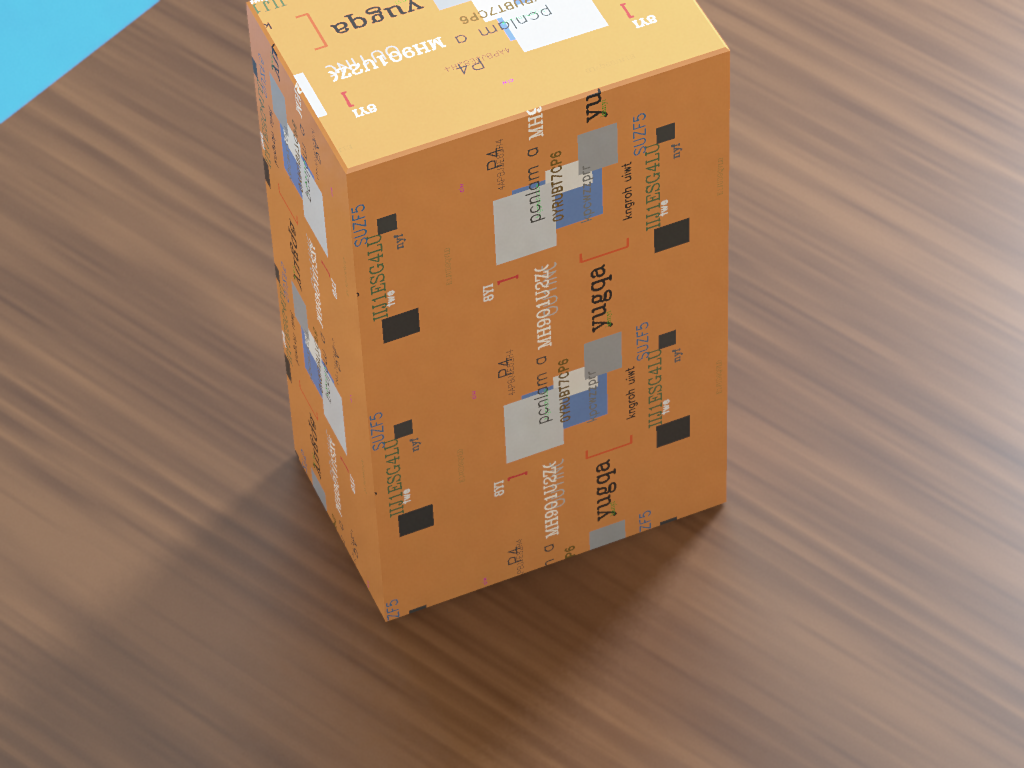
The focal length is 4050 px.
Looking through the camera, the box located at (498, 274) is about ninety-four centimetres away.
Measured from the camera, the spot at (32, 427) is one hundred six centimetres away.
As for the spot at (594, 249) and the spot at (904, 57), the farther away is the spot at (904, 57).
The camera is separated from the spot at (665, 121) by ninety-three centimetres.
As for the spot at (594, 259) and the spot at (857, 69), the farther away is the spot at (857, 69).
